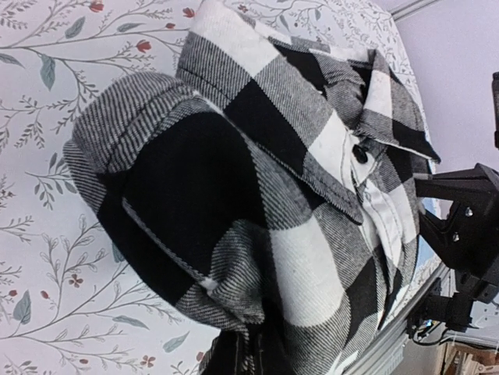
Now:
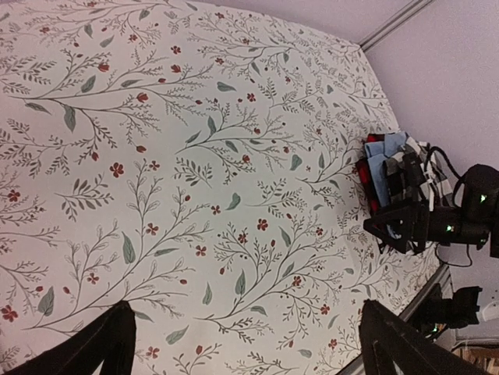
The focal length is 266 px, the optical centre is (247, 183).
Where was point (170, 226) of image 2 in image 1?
hidden
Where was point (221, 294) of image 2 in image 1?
hidden
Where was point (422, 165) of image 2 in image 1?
moved
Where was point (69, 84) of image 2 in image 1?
[50, 28]
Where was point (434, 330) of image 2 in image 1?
[428, 324]
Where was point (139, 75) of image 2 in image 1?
[141, 17]
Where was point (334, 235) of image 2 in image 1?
hidden
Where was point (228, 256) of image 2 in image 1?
hidden
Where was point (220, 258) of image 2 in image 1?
hidden
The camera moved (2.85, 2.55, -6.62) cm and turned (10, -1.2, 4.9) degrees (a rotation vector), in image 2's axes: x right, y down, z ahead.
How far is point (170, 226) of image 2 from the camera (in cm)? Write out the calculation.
In image 1: hidden, so can't triangulate
Depth ~ 29.3 cm
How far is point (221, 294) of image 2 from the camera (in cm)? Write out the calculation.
In image 1: hidden, so can't triangulate
Depth ~ 29.8 cm
